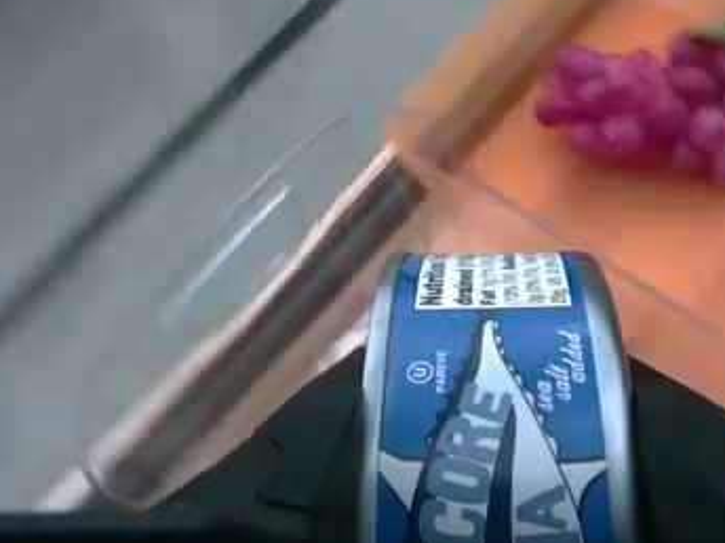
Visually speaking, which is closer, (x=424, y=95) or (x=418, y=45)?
(x=424, y=95)

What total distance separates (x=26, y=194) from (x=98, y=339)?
529 millimetres

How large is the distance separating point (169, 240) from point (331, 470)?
1.585m

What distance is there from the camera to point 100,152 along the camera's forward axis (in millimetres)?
1793

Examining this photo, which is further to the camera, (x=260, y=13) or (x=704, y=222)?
(x=260, y=13)

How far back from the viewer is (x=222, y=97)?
1.727 metres

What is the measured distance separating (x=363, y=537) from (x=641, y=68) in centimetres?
26.1

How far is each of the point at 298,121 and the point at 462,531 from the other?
62.53 inches

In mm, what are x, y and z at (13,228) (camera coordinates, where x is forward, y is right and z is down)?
(1785, -869, -110)

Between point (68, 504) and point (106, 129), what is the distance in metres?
1.648

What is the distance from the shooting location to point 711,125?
0.271 metres

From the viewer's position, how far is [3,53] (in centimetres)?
212.0

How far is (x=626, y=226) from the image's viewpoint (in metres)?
0.311

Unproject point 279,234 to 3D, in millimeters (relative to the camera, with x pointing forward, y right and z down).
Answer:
(287, -34, -15)

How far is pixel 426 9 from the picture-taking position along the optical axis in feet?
5.319

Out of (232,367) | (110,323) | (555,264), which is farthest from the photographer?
(110,323)

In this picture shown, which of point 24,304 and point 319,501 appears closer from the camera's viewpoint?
point 319,501

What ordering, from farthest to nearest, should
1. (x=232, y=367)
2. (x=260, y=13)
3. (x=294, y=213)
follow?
(x=260, y=13)
(x=232, y=367)
(x=294, y=213)

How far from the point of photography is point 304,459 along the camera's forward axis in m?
0.068

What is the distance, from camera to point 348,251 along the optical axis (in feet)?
1.134

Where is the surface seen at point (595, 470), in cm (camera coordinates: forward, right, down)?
(7.5, 2.6, 2.2)

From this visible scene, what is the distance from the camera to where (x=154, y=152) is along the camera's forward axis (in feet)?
5.659

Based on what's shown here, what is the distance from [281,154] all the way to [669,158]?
134.3cm
